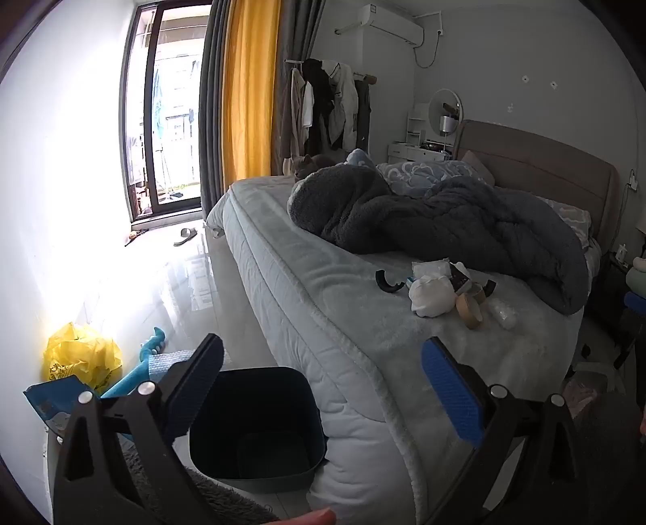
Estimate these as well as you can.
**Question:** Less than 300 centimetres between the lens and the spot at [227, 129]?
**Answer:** Yes

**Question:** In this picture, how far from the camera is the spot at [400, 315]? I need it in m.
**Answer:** 0.338 metres

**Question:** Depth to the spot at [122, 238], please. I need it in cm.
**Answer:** 149.9 centimetres

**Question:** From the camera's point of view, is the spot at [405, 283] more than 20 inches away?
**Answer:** No

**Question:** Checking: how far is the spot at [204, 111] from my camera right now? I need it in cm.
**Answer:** 145.9 centimetres

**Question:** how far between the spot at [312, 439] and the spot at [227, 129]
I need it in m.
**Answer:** 1.993 metres

